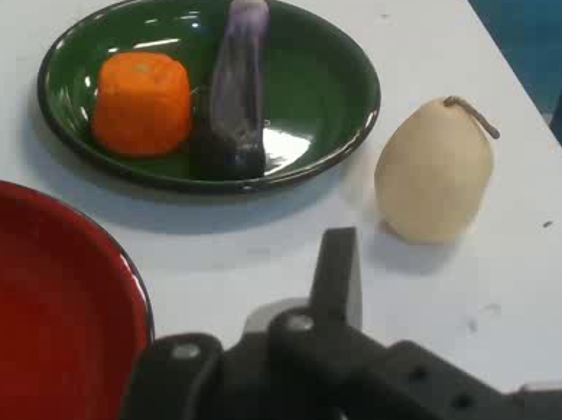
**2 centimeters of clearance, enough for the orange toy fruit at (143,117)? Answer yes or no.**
No

